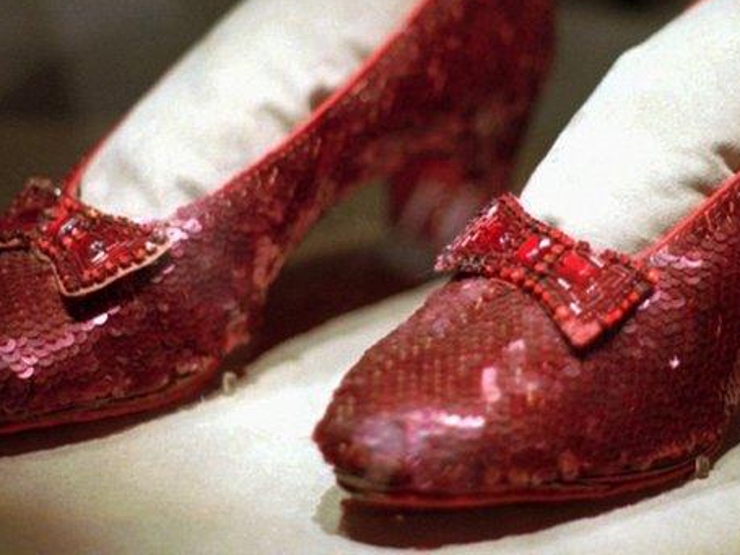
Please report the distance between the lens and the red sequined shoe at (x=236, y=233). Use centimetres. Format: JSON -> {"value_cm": 68.2}
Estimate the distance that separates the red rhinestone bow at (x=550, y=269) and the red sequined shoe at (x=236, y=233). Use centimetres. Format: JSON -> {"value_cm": 9.9}
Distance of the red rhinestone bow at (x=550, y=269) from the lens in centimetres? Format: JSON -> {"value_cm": 62.5}
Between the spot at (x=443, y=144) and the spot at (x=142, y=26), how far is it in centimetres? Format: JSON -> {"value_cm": 19.0}
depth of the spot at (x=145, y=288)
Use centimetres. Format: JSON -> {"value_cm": 66.1}
